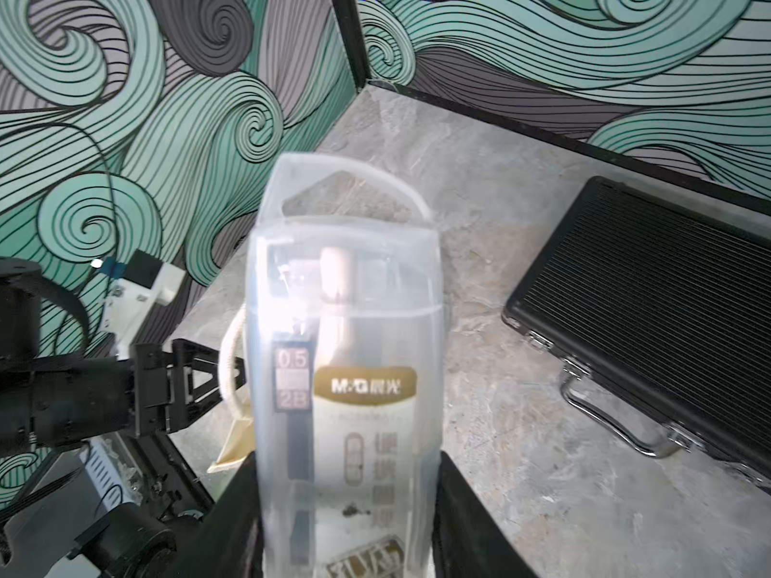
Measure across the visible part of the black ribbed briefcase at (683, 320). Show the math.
Real size ~ 25.7 cm
Edge pixels: (635, 448), (721, 222)
Size in pixels = sqrt((721 - 635)**2 + (448 - 222)**2) = 242 px
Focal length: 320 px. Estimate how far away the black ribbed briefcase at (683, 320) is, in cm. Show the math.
Depth = focal length * real size / size in pixels = 320 * 25.7 / 242 = 34.0 cm
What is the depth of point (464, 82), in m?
0.568
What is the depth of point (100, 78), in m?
0.410
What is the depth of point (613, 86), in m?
0.436
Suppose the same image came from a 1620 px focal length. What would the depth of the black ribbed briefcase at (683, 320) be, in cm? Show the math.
Depth = focal length * real size / size in pixels = 1620 * 25.7 / 242 = 172.0 cm
